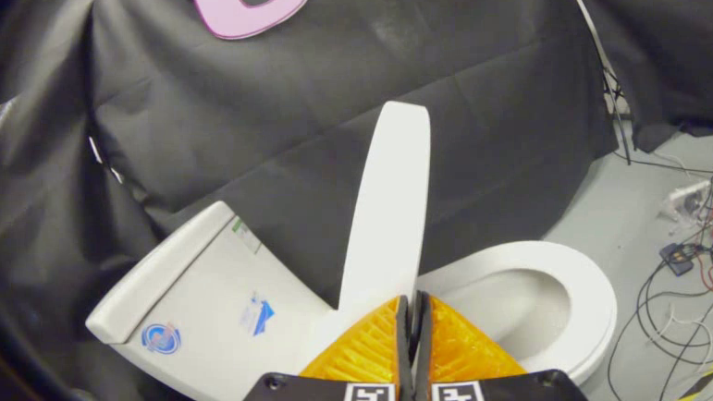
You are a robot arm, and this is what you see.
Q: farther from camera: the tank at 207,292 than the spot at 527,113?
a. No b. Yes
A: a.
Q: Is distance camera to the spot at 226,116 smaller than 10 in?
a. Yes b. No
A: b.
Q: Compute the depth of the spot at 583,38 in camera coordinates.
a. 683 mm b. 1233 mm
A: a.
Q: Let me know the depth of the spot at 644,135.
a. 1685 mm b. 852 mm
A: b.
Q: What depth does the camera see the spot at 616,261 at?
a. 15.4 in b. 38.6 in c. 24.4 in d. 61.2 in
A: c.
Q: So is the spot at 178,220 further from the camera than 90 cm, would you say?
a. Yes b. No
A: b.
